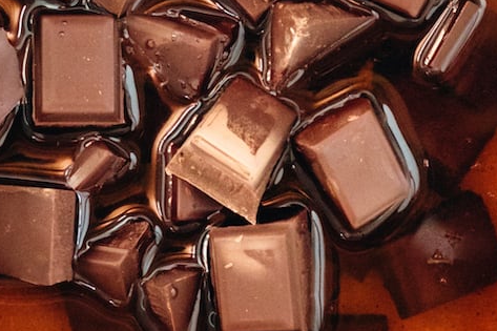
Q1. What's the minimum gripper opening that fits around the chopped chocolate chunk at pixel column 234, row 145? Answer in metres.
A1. About 0.023 metres

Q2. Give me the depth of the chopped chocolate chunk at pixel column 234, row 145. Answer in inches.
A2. About 14.9 inches

